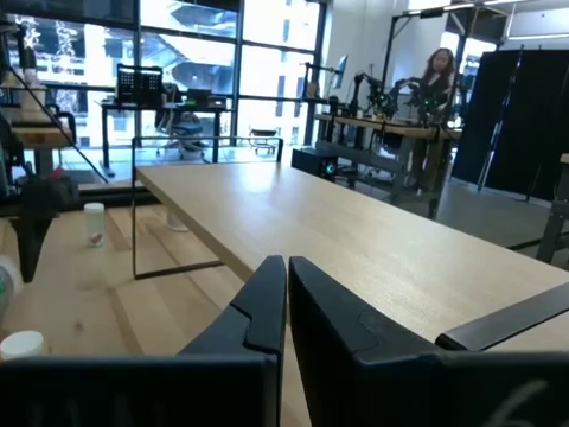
How far back from the lens is the surface at (524,59)? In feet, please. Just the number. 13.6
In terms of distance from the camera, by what margin does the surface at (328,244) exceed the surface at (549,387)? In feet, please. Just the number. 0.7
How far from the camera would you say the surface at (273,74) is? In feet, please. Just the number. 14.9
